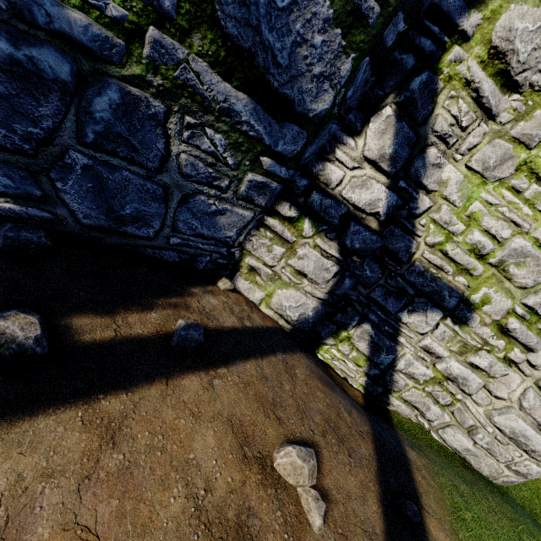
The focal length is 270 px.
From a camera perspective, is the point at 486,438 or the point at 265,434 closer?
the point at 265,434

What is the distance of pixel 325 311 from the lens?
407cm

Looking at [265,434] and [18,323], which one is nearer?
[18,323]

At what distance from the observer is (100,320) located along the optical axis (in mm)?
2100

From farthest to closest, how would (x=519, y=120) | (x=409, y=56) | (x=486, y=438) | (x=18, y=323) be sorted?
(x=486, y=438) > (x=519, y=120) > (x=409, y=56) > (x=18, y=323)

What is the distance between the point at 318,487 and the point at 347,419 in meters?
1.05

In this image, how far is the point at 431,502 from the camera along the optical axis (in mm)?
2699

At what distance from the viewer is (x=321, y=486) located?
211 cm

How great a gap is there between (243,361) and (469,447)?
12.5ft

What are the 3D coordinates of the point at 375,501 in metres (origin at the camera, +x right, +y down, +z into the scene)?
(0.90, 1.97, 2.31)

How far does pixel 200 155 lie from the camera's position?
8.28 feet

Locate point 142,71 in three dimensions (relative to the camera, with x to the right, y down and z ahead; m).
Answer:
(-0.91, -1.41, 1.91)

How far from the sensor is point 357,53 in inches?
94.5

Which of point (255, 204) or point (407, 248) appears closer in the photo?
point (255, 204)

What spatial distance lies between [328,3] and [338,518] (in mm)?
3851

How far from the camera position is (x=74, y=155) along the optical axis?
2.13 meters

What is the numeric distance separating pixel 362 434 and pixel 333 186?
9.40 ft

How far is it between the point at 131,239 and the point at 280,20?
236 centimetres

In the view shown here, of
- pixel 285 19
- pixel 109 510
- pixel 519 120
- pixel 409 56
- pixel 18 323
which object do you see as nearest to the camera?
pixel 109 510

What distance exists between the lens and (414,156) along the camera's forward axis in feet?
10.4

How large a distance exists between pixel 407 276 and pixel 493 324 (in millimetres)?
1303

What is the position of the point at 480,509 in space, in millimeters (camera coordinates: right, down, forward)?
(2360, 2683, 3039)

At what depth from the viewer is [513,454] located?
3.75 metres
